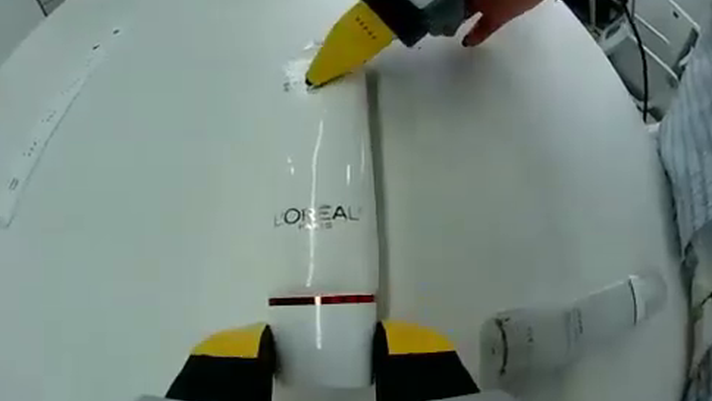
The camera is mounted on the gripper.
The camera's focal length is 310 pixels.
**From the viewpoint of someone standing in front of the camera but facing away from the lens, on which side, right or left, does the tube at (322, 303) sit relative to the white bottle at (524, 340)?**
left

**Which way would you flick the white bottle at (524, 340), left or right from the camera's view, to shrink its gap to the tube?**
left

